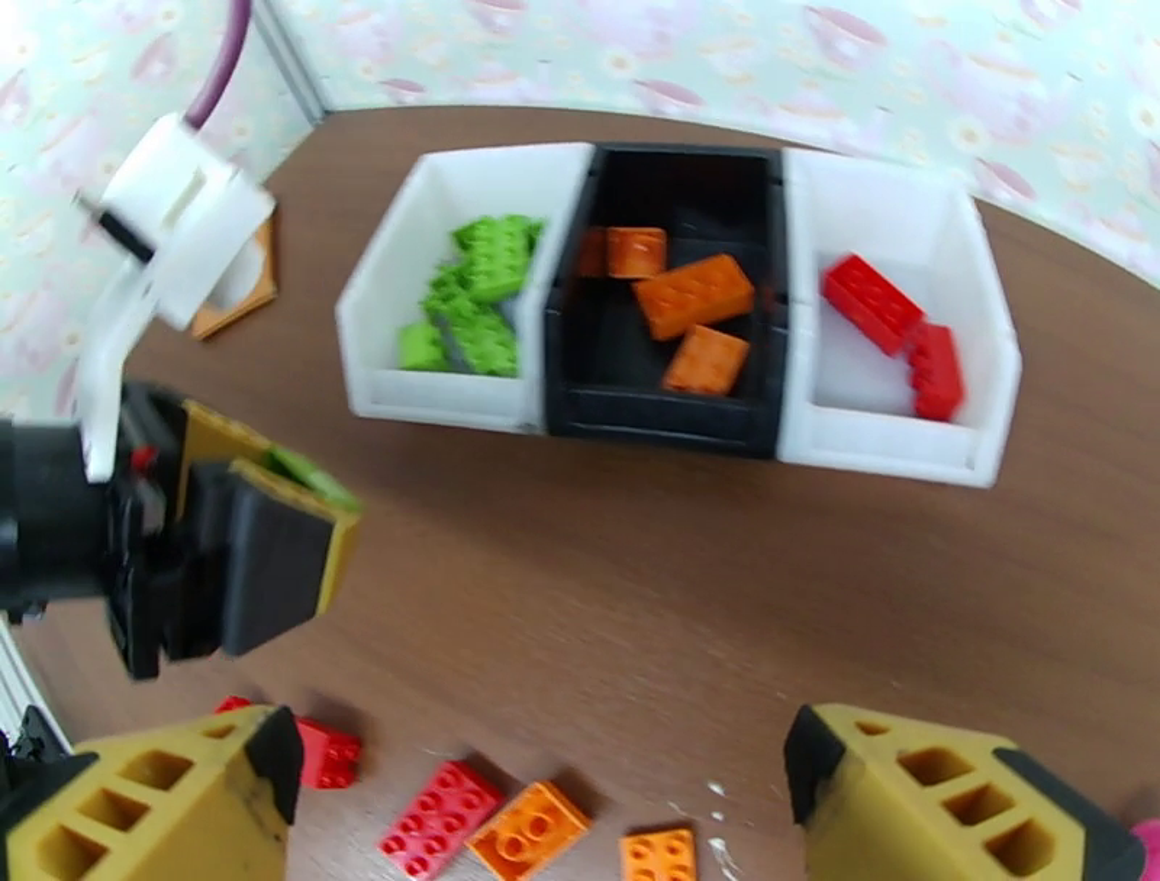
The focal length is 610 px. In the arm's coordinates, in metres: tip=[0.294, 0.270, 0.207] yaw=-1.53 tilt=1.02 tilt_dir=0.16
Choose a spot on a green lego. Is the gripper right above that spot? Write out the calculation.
Green lego: at (421, 341)
Spot straight below the gripper: (642, 758)
Error right in the image ≈ -0.114 m
Error up in the image ≈ 0.230 m
Image right, in the arm's axes = (cos(yaw), sin(yaw)) = (cos(-1.53), sin(-1.53)) = (0.041, -0.999)
Image up, in the arm's axes = (-sin(yaw), cos(yaw)) = (0.999, 0.041)
Move = error right × image right + error up × image up = -0.114 × (0.041, -0.999) + 0.230 × (0.999, 0.041) = (0.225, 0.123) m
Target = tip + move = (0.294, 0.270) + (0.225, 0.123) = (0.519, 0.393) m
Distance to move = √(0.225² + 0.123²) = 0.256 m
Lined up (within 0.02 m)? 0.256 ≥ 0.02, so no
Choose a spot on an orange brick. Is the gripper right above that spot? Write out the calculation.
Orange brick: at (706, 291)
Spot straight below the gripper: (642, 758)
Error right in the image ≈ 0.056 m
Error up in the image ≈ 0.247 m
Image right, in the arm's axes = (cos(yaw), sin(yaw)) = (cos(-1.53), sin(-1.53)) = (0.041, -0.999)
Image up, in the arm's axes = (-sin(yaw), cos(yaw)) = (0.999, 0.041)
Move = error right × image right + error up × image up = 0.056 × (0.041, -0.999) + 0.247 × (0.999, 0.041) = (0.249, -0.046) m
Target = tip + move = (0.294, 0.270) + (0.249, -0.046) = (0.543, 0.224) m
Distance to move = √(0.249² + (-0.046)²) = 0.253 m
Lined up (within 0.02 m)? 0.253 ≥ 0.02, so no
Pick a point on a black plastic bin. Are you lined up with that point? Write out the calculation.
Black plastic bin: at (715, 197)
Spot straight below the gripper: (642, 758)
Error right in the image ≈ 0.073 m
Error up in the image ≈ 0.306 m
Image right, in the arm's axes = (cos(yaw), sin(yaw)) = (cos(-1.53), sin(-1.53)) = (0.041, -0.999)
Image up, in the arm's axes = (-sin(yaw), cos(yaw)) = (0.999, 0.041)
Move = error right × image right + error up × image up = 0.073 × (0.041, -0.999) + 0.306 × (0.999, 0.041) = (0.309, -0.060) m
Target = tip + move = (0.294, 0.270) + (0.309, -0.060) = (0.603, 0.210) m
Distance to move = √(0.309² + (-0.060)²) = 0.315 m
Lined up (within 0.02 m)? 0.315 ≥ 0.02, so no
